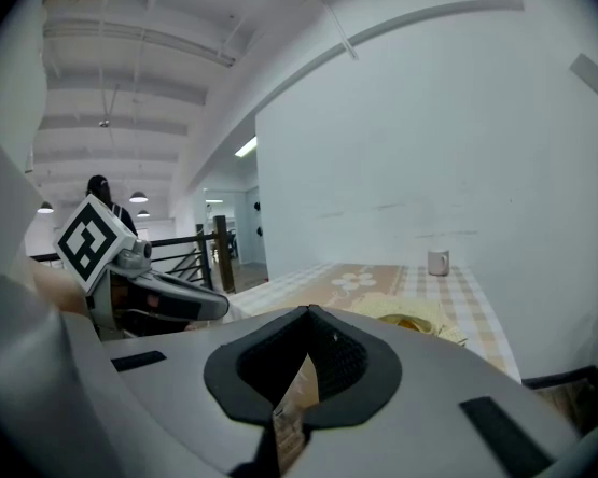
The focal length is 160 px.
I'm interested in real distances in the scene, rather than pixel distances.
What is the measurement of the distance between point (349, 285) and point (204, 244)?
2.179 m

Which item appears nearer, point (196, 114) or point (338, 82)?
point (338, 82)

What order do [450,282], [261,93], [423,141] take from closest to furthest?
[450,282], [423,141], [261,93]

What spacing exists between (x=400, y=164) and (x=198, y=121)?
382.8cm

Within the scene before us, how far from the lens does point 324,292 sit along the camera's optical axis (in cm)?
56.3

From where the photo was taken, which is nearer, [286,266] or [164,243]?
[286,266]

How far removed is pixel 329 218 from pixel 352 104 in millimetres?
668

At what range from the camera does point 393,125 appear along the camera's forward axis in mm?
594

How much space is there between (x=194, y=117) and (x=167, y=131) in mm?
783

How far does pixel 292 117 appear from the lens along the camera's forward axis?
101.1 cm

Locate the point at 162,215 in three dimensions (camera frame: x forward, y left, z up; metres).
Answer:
(4.403, 4.442, 0.680)

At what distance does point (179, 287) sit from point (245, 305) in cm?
42.1

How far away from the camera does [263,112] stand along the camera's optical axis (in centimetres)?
123.0

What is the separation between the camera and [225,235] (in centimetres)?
231.1

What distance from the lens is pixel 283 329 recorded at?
0.271 ft

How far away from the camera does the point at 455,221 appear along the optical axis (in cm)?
50.0

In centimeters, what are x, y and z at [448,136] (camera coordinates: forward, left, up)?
(44.7, -62.6, 42.3)

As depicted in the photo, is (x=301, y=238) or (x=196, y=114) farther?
(x=196, y=114)

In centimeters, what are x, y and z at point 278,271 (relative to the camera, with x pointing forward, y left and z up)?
(131.3, 16.6, -26.8)

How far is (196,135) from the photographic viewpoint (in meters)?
2.648

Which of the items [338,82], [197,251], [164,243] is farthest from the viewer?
[197,251]

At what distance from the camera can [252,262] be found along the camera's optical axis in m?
5.189

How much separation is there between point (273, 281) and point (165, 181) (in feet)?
18.876
